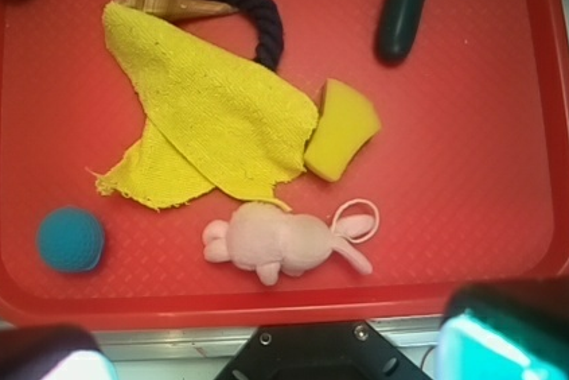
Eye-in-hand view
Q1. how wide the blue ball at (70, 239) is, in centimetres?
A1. 3.9 cm

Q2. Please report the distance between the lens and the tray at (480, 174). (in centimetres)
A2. 29.2 cm

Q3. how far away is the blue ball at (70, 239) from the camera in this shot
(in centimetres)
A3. 26.1 cm

